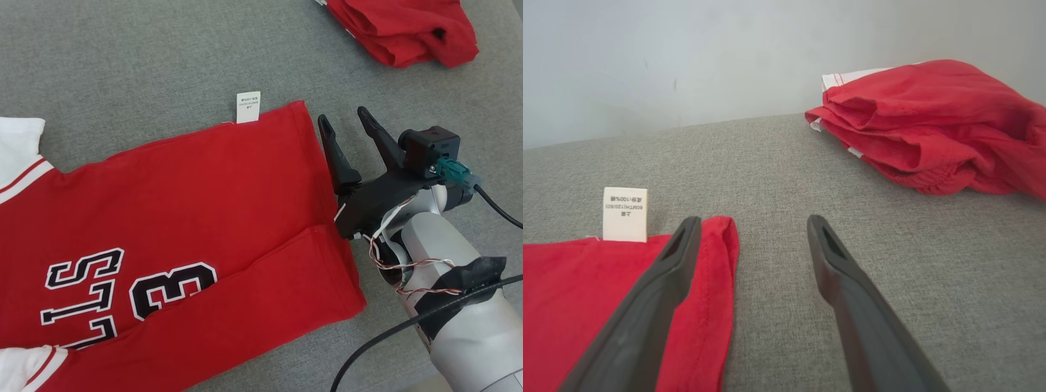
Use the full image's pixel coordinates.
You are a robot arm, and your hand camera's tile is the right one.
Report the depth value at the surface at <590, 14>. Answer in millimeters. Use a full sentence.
The range from the camera to the surface at <590, 14> is 314 mm.
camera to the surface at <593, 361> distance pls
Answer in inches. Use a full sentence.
The range from the camera to the surface at <593, 361> is 2 in.
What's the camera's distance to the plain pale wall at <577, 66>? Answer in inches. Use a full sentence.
The plain pale wall at <577, 66> appears at a camera distance of 14 in.
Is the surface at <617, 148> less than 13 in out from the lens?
yep
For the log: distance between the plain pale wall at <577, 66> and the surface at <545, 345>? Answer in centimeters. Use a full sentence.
The vector from the plain pale wall at <577, 66> to the surface at <545, 345> has a length of 40 cm.
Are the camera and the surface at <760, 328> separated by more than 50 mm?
yep
